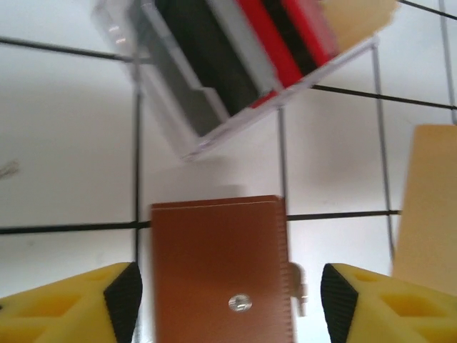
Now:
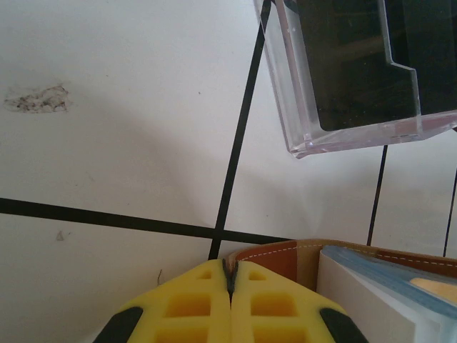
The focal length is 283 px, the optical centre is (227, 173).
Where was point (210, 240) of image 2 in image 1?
[131, 230]
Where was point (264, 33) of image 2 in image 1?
[140, 88]
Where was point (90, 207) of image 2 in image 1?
[45, 223]
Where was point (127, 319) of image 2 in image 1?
on the gripper
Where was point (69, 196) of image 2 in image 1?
[31, 219]
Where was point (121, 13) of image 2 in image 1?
[39, 111]
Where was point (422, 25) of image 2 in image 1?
[209, 59]
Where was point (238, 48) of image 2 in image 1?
[122, 104]
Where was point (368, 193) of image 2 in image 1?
[273, 171]
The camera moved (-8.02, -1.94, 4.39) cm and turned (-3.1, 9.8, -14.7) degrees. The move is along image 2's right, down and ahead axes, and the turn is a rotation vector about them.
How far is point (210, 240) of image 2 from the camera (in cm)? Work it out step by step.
Same point in image 1: (131, 230)
Lens distortion: small
Corrected for the turn = (131, 230) rotated by (3.1, -9.8, 14.7) degrees = (64, 184)
Parallax in x = 64 - 210 = -146 px
Pixels from centre = 64 - 227 = -163 px
Depth = (focal length * move right - pixels from centre * move ahead) / parallax = (283 * (-8.02) - (-163) * 4.39) / (-146) = (-2269.66 - (-715.57)) / (-146) = -1554.09 / (-146) = 10.6 cm
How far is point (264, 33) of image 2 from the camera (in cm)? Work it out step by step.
Same point in image 1: (140, 88)
Lens distortion: small
Corrected for the turn = (140, 88) rotated by (3.1, -9.8, 14.7) degrees = (111, 37)
Parallax in x = 111 - 264 = -153 px
Pixels from centre = 111 - 227 = -116 px
Depth = (focal length * move right - pixels from centre * move ahead) / parallax = (283 * (-8.02) - (-116) * 4.39) / (-153) = (-2269.66 - (-509.24)) / (-153) = -1760.42 / (-153) = 11.5 cm
